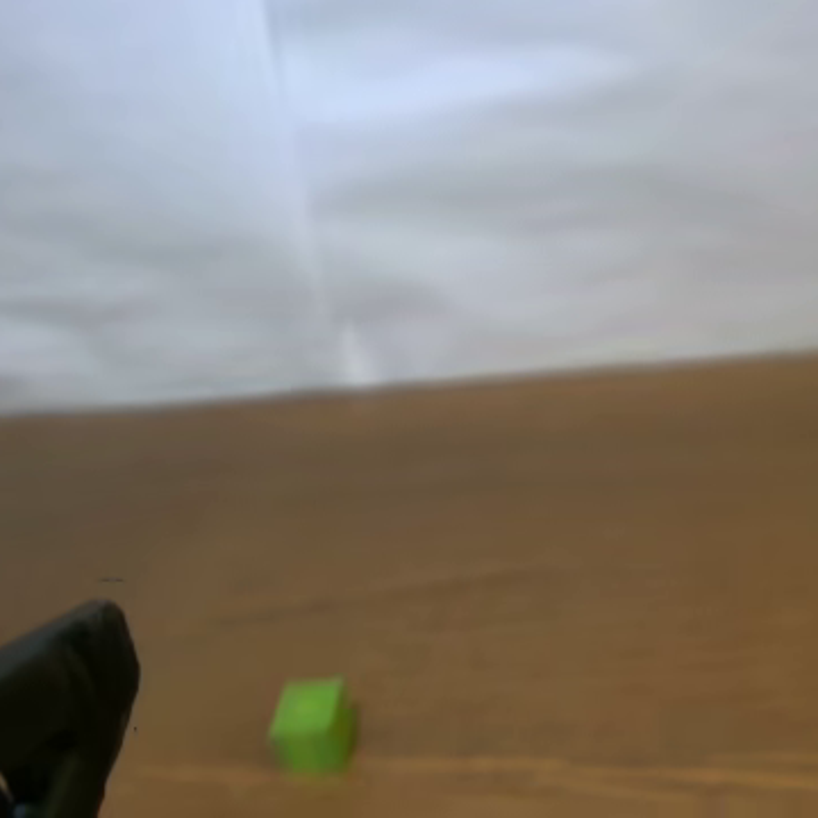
> Would you mind estimating how wide the small green cube is in millimetres?
36 millimetres
